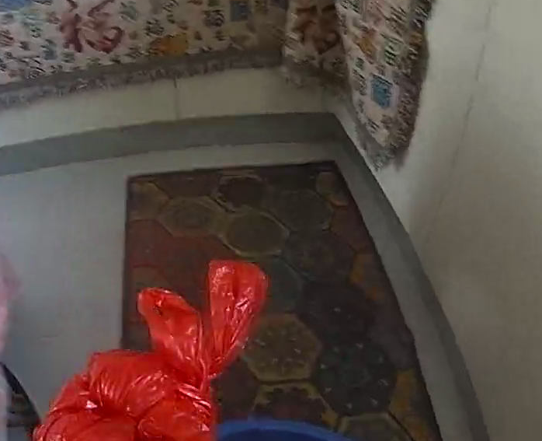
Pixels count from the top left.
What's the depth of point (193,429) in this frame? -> Roughly 10.7 cm.
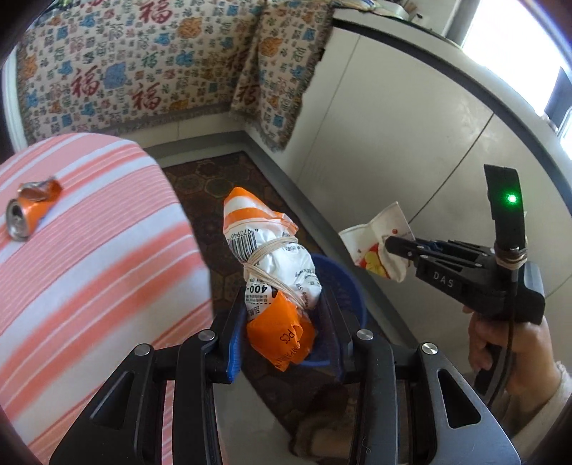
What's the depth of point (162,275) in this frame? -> Roughly 17.2 cm.
